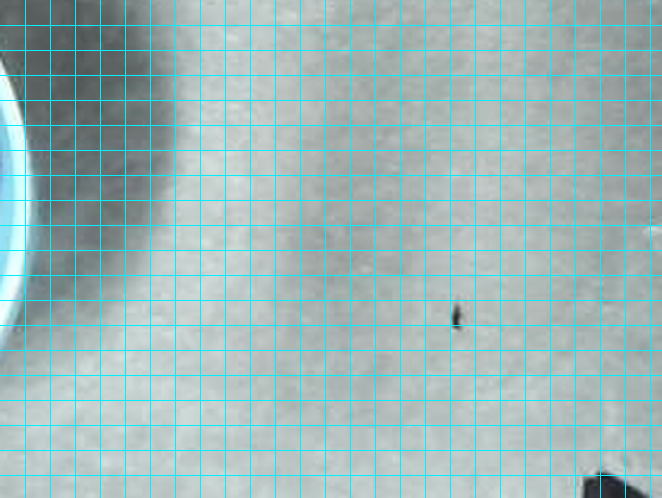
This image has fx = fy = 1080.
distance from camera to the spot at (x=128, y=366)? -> Maybe 0.249 m.
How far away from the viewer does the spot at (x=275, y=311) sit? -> It's roughly 0.251 m from the lens.
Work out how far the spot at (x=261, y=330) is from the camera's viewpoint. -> Maybe 0.251 m.
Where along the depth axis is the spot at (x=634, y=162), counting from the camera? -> Depth: 0.256 m.
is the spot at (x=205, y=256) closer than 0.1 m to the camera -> nope
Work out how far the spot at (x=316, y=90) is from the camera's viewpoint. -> Around 0.256 m.
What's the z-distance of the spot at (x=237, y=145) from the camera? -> 0.254 m from the camera.
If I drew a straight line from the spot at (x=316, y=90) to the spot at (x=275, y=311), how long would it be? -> It's about 0.053 m.
